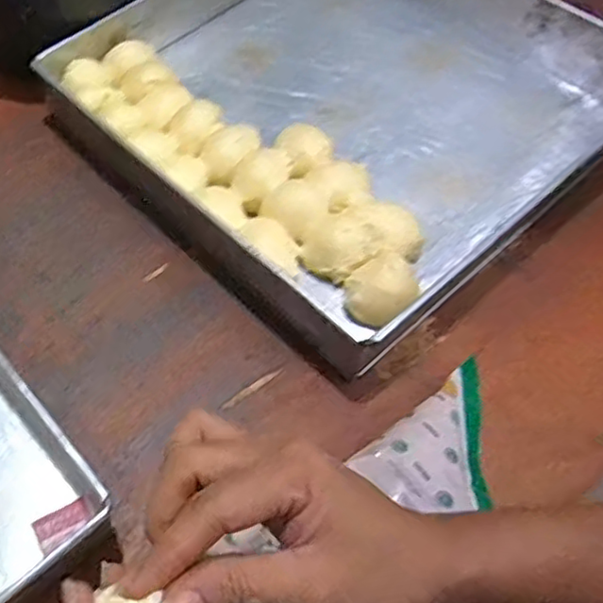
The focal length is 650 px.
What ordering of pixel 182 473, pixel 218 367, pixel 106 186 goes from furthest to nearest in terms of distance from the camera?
pixel 106 186 > pixel 218 367 > pixel 182 473

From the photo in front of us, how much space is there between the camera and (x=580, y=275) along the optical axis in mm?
598

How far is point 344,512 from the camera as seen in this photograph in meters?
0.252

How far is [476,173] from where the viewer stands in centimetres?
65.0

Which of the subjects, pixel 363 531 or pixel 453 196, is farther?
pixel 453 196

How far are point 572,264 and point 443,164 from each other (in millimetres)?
142

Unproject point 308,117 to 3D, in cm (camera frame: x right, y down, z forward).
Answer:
(0.2, -18.2, 67.1)

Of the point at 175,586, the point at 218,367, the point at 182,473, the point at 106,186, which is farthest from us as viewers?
the point at 106,186

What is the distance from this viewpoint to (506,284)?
0.579 metres

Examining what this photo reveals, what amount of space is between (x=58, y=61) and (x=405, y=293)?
39.2cm

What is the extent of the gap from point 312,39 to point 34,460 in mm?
539

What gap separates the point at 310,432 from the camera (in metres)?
0.475

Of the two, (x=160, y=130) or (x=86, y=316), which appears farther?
(x=160, y=130)

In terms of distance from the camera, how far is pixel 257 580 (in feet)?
0.767

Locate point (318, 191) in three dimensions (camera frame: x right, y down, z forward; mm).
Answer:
(10, -93, 571)

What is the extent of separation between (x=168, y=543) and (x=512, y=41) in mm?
658

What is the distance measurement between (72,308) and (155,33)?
1.072ft

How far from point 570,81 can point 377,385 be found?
0.397 metres

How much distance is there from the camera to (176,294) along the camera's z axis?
52.3cm

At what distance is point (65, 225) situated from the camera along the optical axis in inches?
21.61

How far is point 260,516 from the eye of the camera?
0.782 feet

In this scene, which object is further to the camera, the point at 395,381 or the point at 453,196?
the point at 453,196

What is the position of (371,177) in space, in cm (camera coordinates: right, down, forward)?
(5.8, -11.1, 62.2)
